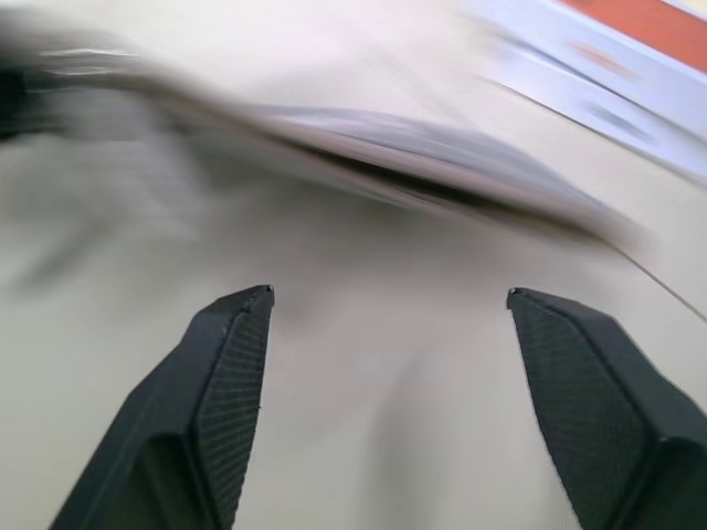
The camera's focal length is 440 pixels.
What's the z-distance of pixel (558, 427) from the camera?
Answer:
3 in.
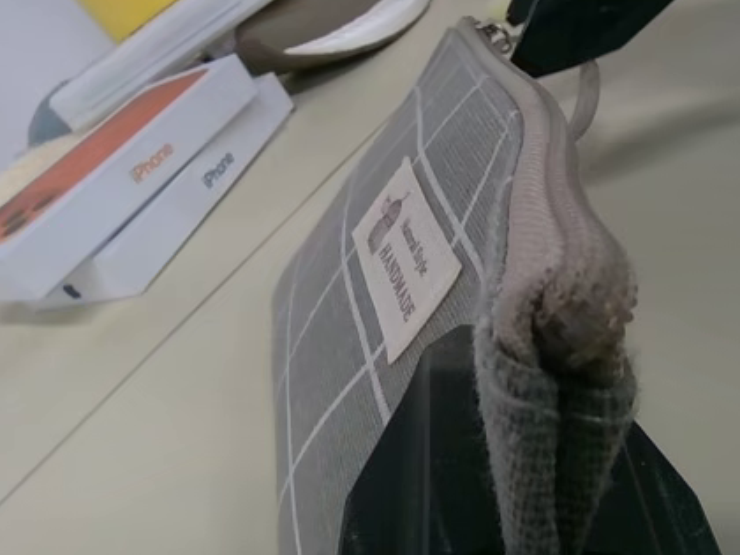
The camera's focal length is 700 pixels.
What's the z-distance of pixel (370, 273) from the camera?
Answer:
6 in.
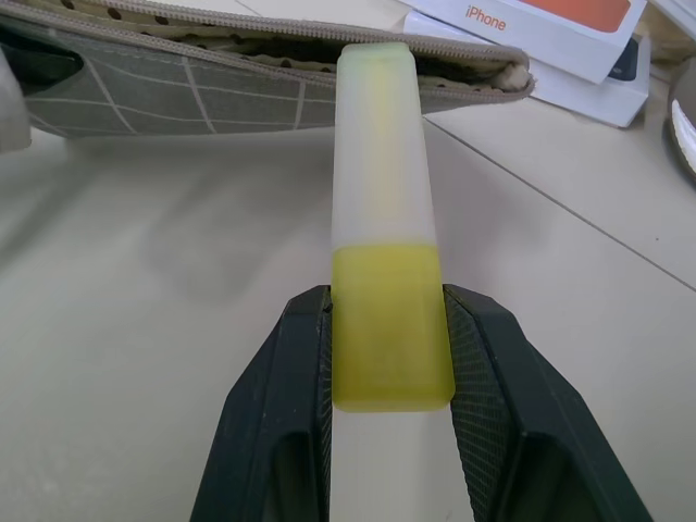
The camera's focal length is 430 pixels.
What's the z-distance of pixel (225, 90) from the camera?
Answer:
6 in.
